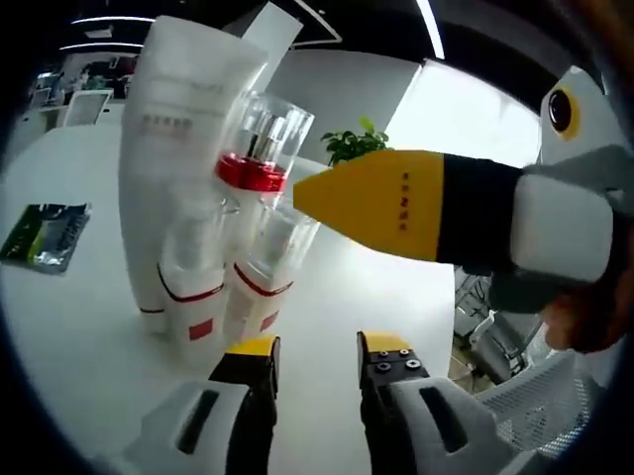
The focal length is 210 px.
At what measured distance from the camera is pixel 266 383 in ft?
0.207

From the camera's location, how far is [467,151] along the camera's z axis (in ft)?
5.694

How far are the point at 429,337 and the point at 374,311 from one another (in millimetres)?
102

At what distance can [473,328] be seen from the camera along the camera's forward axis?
152.5 cm

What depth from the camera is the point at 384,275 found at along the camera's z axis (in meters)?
0.368

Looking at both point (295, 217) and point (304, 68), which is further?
point (304, 68)

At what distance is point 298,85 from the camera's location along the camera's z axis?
2700mm

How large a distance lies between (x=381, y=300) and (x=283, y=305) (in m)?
0.157

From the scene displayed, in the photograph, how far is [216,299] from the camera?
86 millimetres

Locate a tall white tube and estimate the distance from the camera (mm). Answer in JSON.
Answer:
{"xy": [173, 148], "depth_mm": 63}

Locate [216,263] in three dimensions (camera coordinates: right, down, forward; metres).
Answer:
(-0.043, 0.011, 0.078)

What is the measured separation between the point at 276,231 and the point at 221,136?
5.0 centimetres

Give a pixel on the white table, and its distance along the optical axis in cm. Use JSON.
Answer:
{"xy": [367, 297], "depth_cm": 28.1}

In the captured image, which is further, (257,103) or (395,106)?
(395,106)

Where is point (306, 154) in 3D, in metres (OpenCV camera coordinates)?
(-0.198, -1.159, 2.765)

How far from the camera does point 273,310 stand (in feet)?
0.383

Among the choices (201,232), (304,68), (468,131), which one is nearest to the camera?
(201,232)

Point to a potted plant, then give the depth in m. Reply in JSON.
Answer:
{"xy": [352, 143], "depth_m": 0.861}

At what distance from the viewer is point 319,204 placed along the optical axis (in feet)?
0.208

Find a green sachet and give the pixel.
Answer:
[45,233]

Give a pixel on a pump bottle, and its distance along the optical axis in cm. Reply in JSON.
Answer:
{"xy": [260, 148], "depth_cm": 9.7}

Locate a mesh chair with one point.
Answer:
[535,396]

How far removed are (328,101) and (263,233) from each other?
3077 millimetres
